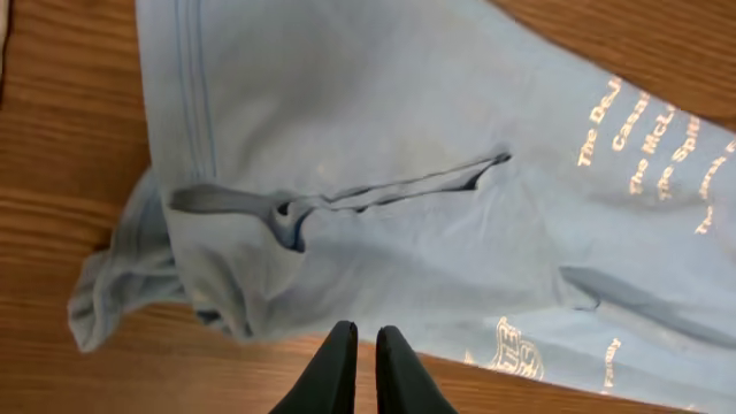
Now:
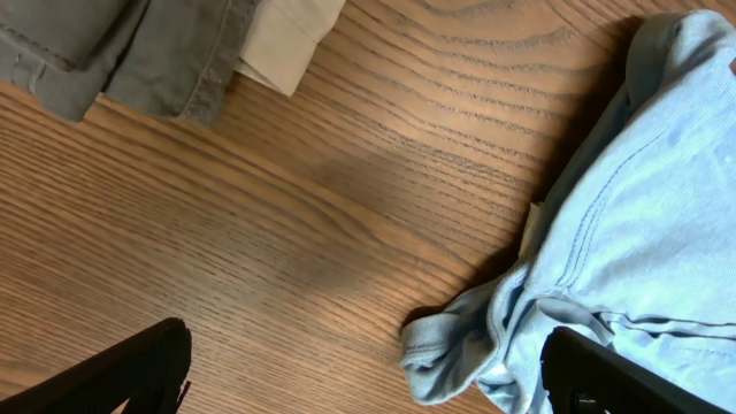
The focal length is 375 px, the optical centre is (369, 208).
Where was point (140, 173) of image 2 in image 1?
out of view
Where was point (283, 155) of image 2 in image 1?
[24, 178]
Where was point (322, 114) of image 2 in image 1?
[47, 124]
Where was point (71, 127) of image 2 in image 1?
out of view
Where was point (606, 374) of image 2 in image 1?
on the gripper
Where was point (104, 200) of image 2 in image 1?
out of view
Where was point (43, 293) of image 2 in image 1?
out of view
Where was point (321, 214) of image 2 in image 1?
[94, 227]
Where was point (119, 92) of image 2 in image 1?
out of view
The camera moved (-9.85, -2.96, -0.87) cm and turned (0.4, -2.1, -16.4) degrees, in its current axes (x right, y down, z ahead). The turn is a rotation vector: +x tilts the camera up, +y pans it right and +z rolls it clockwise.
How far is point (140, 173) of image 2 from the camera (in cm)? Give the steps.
In image 1: out of view, so can't triangulate
Depth by eye ~ 17.9 cm
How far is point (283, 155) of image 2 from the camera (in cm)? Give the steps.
In image 1: (24, 178)
Lens distortion: small
With the camera's turn undone = (24, 178) rotated by (-0.4, 2.1, 16.4) degrees = (70, 90)
Parallax in x = 70 - 283 = -213 px
Pixels from centre = 70 - 369 = -299 px
Depth = (focal length * move right - pixels from centre * move ahead) / parallax = (375 * (-9.85) - (-299) * (-0.87)) / (-213) = (-3693.75 - 260.13) / (-213) = -3953.88 / (-213) = 18.6 cm
